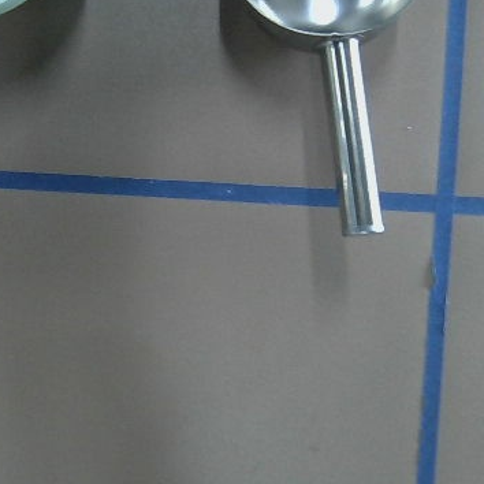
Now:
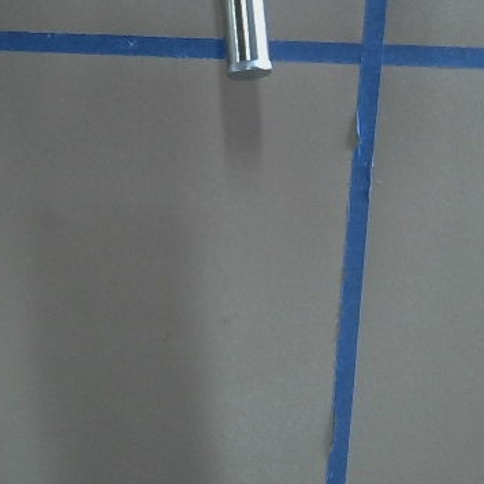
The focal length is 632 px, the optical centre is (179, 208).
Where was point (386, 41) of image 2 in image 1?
[456, 194]
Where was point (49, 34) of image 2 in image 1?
[152, 181]
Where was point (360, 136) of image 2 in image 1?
[435, 276]
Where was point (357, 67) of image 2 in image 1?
[432, 216]
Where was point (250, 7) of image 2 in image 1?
[364, 178]
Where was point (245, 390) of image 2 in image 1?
out of view
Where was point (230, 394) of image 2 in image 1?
out of view
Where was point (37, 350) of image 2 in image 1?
[132, 481]
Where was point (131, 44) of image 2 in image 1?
[228, 191]
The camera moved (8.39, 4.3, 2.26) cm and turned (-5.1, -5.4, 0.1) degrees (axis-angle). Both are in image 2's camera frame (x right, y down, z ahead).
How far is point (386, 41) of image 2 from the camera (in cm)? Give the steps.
Match in image 1: (456, 194)
Lens distortion: small
Corrected for the turn = (456, 194) rotated by (5.1, 5.4, -0.1) degrees = (532, 135)
Shift in x = 532 - 386 = 146 px
Pixels from centre = 532 - 179 = 353 px
Depth = (focal length · move right - pixels from centre · move ahead) / shift = (632 · 8.39 - 353 · 2.26) / 146 = (5302.48 - 797.78) / 146 = 4504.7 / 146 = 30.9 cm
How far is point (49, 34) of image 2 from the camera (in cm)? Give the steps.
Match in image 1: (152, 181)
Lens distortion: small
Corrected for the turn = (152, 181) rotated by (5.1, 5.4, -0.1) degrees = (212, 124)
Shift in x = 212 - 49 = 163 px
Pixels from centre = 212 - 179 = 33 px
Depth = (focal length · move right - pixels from centre · move ahead) / shift = (632 · 8.39 - 33 · 2.26) / 163 = (5302.48 - 74.58) / 163 = 5227.9 / 163 = 32.1 cm
